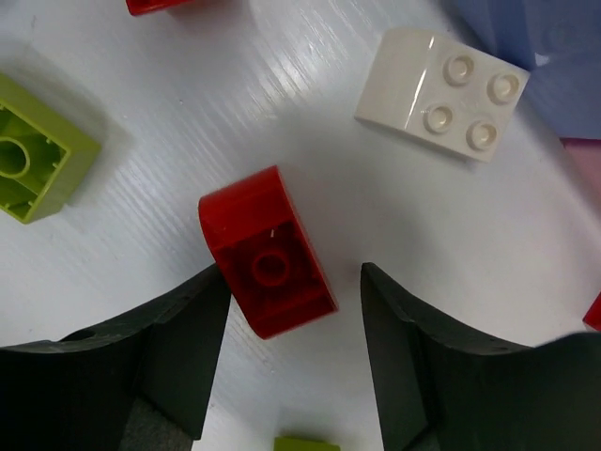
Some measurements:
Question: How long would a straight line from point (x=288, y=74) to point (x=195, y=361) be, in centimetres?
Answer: 10.0 cm

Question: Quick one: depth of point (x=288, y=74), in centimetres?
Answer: 13.2 cm

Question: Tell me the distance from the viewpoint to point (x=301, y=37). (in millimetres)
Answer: 129 mm

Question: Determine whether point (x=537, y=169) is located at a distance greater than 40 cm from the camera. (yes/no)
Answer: no

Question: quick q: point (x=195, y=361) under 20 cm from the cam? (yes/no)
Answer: yes

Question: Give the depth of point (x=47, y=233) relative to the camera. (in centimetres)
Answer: 14.4 cm

